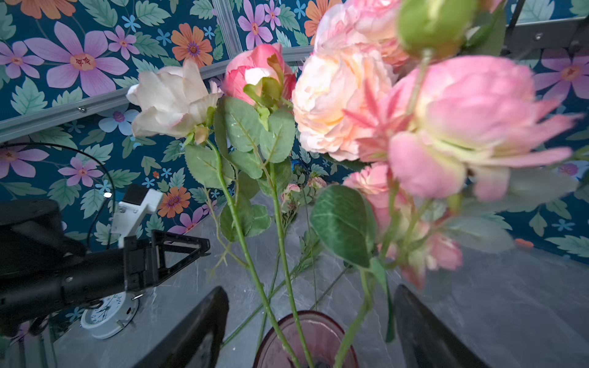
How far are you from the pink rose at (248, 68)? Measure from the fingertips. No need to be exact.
~18 cm
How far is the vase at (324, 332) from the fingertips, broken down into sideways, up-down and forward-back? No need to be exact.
right: 2 cm, down: 14 cm and forward: 6 cm
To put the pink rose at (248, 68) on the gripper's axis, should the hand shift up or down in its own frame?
up
